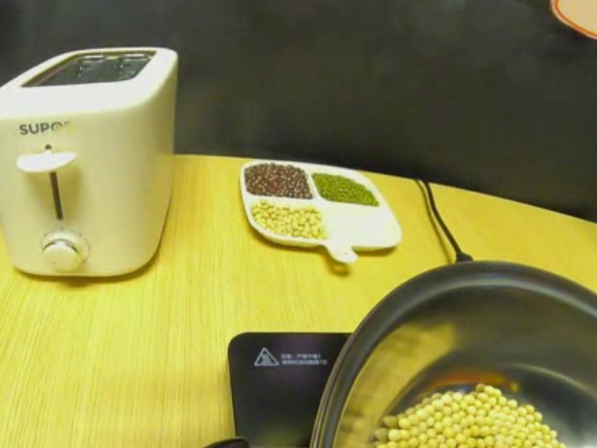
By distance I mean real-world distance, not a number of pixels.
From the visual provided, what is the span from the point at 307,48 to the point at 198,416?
1.384 feet

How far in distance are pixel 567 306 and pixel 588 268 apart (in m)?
0.41

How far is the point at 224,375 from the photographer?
0.26 meters

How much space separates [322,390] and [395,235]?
0.816 ft

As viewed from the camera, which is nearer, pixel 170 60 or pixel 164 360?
pixel 164 360

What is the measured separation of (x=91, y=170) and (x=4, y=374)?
16.0 cm

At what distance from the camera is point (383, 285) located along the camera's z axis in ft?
1.23

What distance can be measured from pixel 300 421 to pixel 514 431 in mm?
126

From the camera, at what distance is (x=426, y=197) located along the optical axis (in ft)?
1.79

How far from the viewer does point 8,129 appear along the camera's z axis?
0.22m

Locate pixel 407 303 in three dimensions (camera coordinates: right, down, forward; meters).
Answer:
(0.045, 0.035, 0.171)

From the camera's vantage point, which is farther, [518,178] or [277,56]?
[518,178]

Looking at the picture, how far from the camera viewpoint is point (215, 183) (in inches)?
18.20

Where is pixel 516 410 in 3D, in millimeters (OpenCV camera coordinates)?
(132, 113, 210)

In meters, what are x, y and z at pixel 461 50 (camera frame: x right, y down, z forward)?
(0.193, -0.246, 0.457)

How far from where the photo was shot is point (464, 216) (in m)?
0.53

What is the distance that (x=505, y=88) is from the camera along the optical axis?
495mm

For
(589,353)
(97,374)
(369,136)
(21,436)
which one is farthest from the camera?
(369,136)

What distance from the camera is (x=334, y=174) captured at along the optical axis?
51.0cm

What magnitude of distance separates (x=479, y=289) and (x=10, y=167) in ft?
0.93

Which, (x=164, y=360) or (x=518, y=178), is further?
(x=518, y=178)

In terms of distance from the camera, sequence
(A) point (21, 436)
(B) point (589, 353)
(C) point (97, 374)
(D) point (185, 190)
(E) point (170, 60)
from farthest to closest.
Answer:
(D) point (185, 190)
(E) point (170, 60)
(C) point (97, 374)
(B) point (589, 353)
(A) point (21, 436)

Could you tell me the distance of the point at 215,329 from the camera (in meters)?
0.29
